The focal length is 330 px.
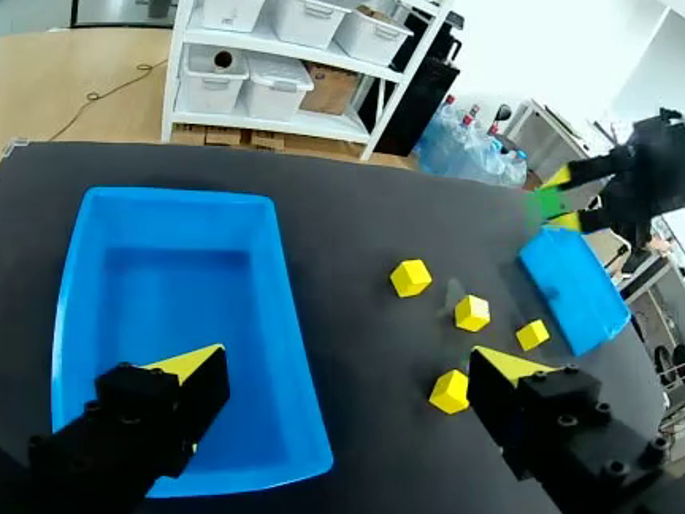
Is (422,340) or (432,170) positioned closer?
(422,340)

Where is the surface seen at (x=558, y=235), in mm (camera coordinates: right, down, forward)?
(411, -33, 538)

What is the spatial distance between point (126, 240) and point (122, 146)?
6.07 inches

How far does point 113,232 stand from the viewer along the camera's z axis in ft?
0.837

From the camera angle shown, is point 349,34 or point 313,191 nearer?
point 313,191

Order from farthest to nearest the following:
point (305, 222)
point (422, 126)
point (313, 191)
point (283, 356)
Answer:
point (422, 126), point (313, 191), point (305, 222), point (283, 356)

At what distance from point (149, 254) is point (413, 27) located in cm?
181.5

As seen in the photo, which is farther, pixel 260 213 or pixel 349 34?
pixel 349 34

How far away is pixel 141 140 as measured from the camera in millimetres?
1278

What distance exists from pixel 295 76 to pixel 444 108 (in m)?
1.006

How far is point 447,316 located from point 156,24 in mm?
3049

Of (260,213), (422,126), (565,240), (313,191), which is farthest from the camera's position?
(422,126)

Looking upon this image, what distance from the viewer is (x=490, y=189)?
2.175ft

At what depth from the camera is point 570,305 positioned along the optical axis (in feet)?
1.456

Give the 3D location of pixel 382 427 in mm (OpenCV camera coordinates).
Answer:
(36, 156, 275)

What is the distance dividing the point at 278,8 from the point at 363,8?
0.420 m

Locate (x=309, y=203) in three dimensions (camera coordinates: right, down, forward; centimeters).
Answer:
(-4.0, -6.6, 41.0)

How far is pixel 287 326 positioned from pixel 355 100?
189.3 centimetres

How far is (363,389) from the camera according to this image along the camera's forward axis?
0.292m

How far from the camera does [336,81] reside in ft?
5.085

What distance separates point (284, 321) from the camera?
0.232 metres

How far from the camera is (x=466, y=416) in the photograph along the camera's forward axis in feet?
1.020

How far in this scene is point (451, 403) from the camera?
0.964ft
